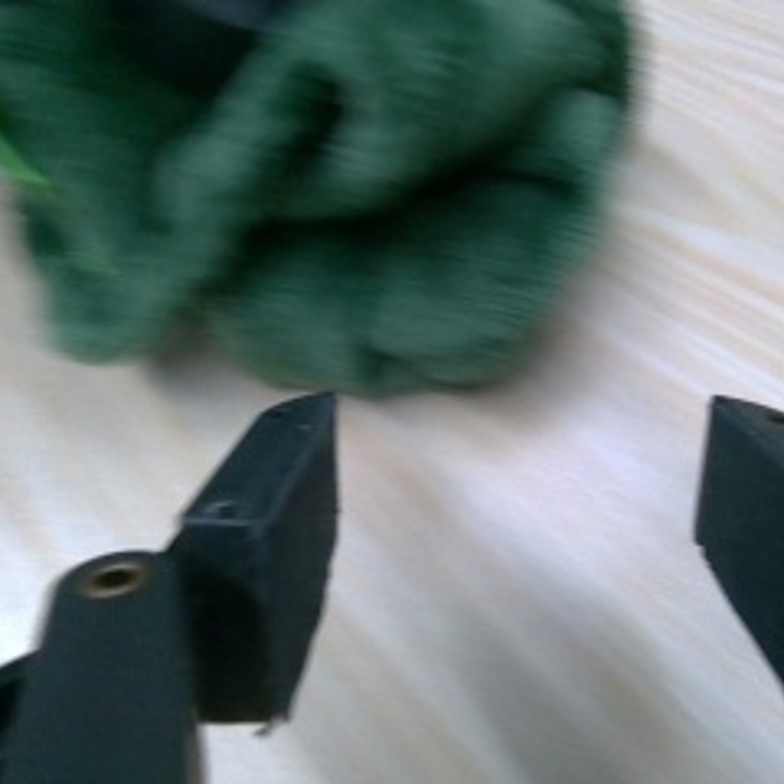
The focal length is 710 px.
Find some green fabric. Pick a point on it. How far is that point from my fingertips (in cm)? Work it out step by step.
Where the fingertips would meet: pixel (505, 433), depth: about 11.2 cm
Green fabric: pixel (341, 210), depth: about 13.2 cm
Forward = object depth - fingertip depth = 13.2 - 11.2 = 2.0 cm
Right of the fingertips: about -2.9 cm
Down from the fingertips: about -4.0 cm
Distance = sqrt(forward^2 + right^2 + down^2) = sqrt(2.0^2 + (-2.9)^2 + (-4.0)^2) = 5.3 cm
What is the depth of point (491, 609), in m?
0.132
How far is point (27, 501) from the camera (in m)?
0.151
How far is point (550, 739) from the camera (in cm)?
11.9
